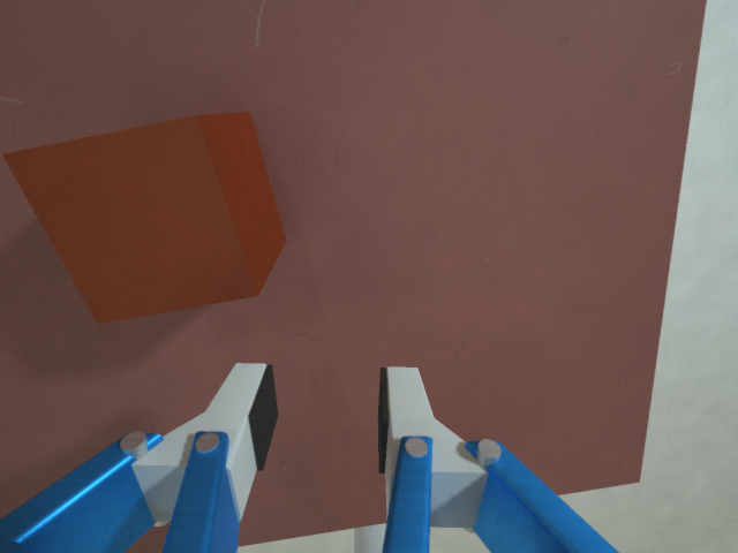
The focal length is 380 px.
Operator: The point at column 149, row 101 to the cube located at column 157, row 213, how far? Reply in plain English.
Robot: That's roughly 0.052 m.
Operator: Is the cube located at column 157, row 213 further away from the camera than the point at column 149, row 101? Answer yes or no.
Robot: No
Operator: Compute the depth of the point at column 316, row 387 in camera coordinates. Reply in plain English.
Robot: Looks like 0.162 m.
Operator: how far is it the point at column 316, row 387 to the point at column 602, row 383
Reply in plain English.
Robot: It comes to 0.124 m.
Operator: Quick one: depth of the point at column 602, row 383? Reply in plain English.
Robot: 0.166 m, roughly.
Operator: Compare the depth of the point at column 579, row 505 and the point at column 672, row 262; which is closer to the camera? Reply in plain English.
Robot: The point at column 672, row 262 is nearer.
